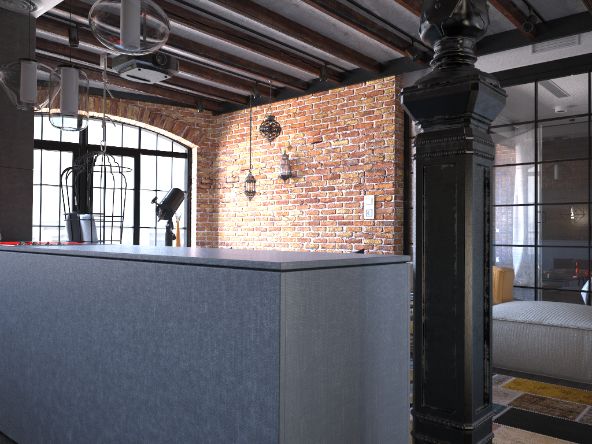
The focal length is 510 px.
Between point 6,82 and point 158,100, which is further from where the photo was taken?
point 158,100

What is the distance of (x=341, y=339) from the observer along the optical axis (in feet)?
4.44

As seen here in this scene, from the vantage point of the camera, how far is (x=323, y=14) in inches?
168

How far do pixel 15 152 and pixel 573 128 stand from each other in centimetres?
442

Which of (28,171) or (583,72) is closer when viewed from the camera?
(28,171)

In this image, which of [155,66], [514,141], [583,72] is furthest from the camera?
[514,141]

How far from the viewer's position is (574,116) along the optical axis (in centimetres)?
441

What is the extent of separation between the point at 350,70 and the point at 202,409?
4.92m

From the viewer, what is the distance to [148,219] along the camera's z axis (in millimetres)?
43222

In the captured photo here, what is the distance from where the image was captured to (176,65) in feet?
13.6

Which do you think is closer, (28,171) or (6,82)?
(6,82)

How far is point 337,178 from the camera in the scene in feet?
19.1

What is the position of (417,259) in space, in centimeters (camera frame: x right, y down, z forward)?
(30, 8, 126)

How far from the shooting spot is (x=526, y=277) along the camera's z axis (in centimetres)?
465

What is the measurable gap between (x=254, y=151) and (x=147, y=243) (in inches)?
1511

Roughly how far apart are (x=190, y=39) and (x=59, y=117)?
96.8 inches

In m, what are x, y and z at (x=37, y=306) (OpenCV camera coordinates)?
(-1.03, 0.32, 2.05)

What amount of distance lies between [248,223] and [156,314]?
5.30m

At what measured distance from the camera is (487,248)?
127 cm

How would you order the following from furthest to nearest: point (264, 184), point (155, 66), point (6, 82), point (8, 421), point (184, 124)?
point (184, 124), point (264, 184), point (155, 66), point (6, 82), point (8, 421)

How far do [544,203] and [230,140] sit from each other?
13.5ft

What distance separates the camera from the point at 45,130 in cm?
4035

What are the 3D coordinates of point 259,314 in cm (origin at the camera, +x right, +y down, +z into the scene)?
(-9, 21, 122)
